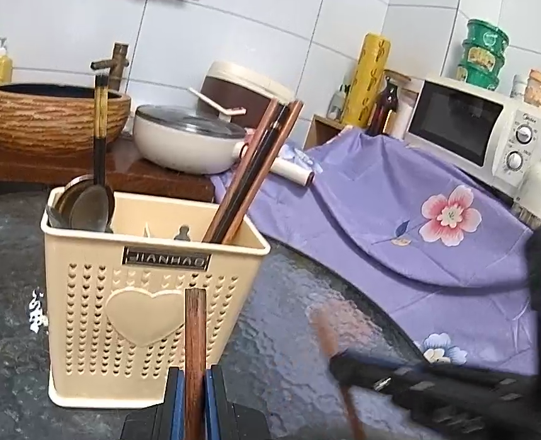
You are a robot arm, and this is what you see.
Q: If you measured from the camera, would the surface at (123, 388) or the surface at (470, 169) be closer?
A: surface at (123, 388)
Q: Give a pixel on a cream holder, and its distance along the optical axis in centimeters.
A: (155, 307), 23.1 centimeters
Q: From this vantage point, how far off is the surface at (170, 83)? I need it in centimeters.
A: 118.9
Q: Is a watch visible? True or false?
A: False.
